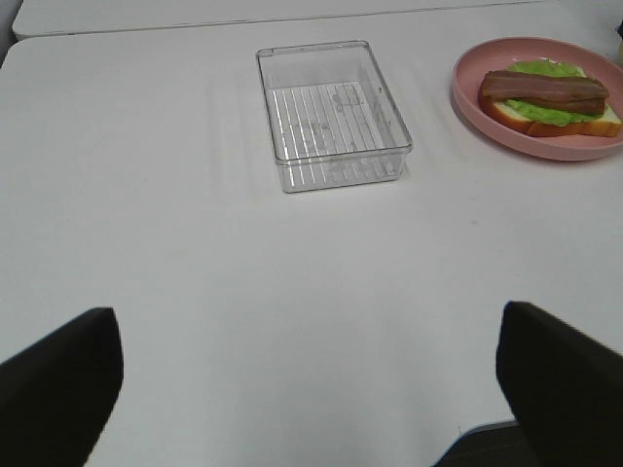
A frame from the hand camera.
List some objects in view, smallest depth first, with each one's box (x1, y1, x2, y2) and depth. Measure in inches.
1. bacon strip: [521, 97, 605, 115], 20.3 in
2. green lettuce leaf: [504, 59, 602, 126], 20.3 in
3. bread slice: [478, 90, 623, 137], 20.4 in
4. bacon strip: [482, 70, 609, 102], 21.3 in
5. pink plate: [452, 37, 623, 161], 23.4 in

